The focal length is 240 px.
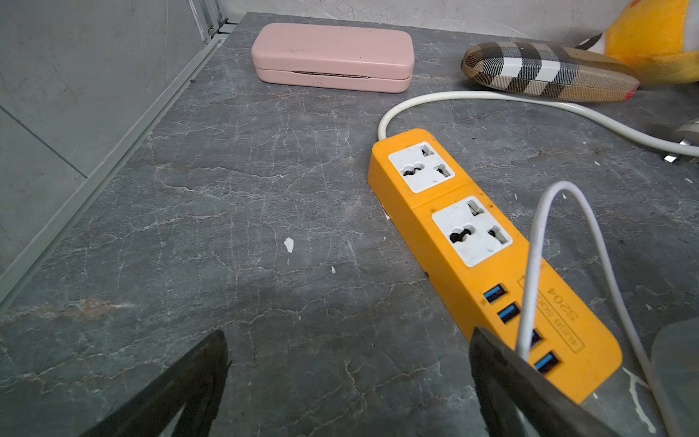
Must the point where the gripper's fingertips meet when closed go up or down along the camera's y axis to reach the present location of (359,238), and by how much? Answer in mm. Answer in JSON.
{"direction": "up", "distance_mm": 32}

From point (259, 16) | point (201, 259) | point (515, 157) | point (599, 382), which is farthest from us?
point (259, 16)

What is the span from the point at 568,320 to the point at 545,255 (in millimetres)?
61

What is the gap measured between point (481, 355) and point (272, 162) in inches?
7.02

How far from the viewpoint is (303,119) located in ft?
0.75

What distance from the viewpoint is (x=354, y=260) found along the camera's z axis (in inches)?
6.18

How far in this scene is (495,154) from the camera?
0.21m

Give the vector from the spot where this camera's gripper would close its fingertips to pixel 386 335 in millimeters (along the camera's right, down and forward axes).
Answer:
(21, 15, 40)

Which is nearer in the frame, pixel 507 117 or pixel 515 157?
pixel 515 157

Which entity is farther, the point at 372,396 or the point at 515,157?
the point at 515,157

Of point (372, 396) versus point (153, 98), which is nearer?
point (372, 396)

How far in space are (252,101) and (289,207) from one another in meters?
0.13

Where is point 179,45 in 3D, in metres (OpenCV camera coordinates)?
(-0.234, -0.212, 0.338)

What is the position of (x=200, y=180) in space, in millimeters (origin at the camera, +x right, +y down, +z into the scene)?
(-114, -21, 189)

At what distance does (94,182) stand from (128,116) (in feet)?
0.28

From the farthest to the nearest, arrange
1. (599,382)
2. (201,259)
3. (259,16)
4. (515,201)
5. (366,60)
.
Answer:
(259,16) > (366,60) > (515,201) > (201,259) > (599,382)

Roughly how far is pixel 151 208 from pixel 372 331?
6.73 inches

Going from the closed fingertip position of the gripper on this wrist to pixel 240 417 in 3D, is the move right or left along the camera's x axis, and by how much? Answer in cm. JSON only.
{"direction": "left", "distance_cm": 5.1}

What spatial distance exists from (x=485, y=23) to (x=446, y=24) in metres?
0.06

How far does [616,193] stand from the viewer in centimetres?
19.3

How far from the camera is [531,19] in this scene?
35.0 cm

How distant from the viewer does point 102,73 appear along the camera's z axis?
0.813 feet

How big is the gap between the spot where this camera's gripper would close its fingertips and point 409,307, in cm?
6.0

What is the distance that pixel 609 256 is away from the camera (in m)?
0.16

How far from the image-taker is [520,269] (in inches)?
4.95

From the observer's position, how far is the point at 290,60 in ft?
0.79

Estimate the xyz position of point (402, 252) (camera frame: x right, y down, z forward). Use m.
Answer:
(0.036, 0.027, 0.161)
